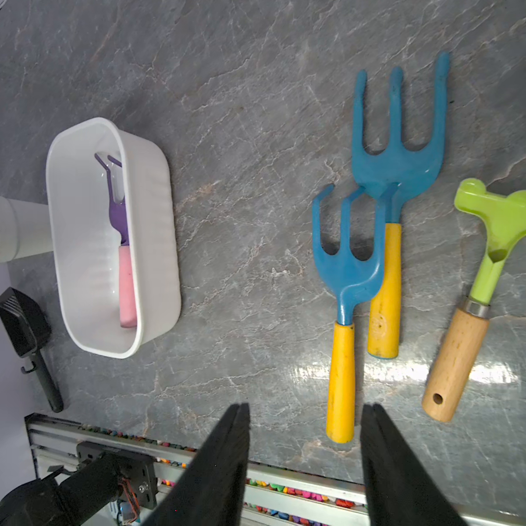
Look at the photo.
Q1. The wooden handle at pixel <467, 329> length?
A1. ~7.7 cm

